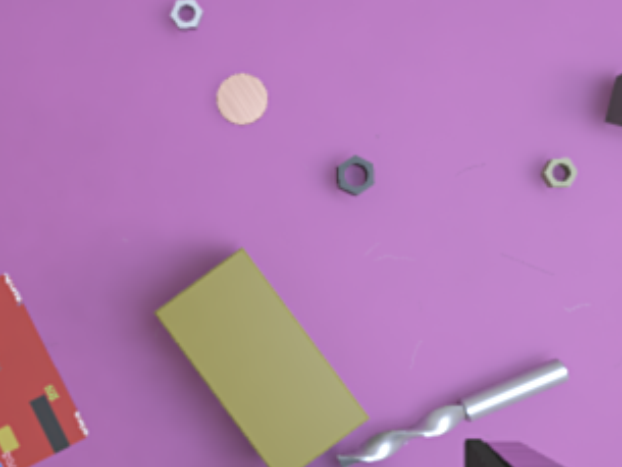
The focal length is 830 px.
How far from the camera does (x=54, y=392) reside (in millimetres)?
374

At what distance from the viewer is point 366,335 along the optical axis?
1.278 ft

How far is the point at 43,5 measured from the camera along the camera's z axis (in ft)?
1.248

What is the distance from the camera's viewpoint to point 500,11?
0.400 metres

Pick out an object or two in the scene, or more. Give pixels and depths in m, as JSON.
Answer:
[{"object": "box", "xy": [262, 366], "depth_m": 0.342}, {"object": "coin", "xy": [241, 98], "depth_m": 0.385}, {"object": "nut", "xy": [359, 164], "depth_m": 0.384}]

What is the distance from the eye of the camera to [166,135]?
38.4 cm

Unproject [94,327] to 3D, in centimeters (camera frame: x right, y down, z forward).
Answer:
(-10.1, 4.4, 37.8)

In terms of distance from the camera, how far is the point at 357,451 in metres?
0.380

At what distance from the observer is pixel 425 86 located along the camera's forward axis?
39.6cm

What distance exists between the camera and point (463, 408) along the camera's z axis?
0.382m
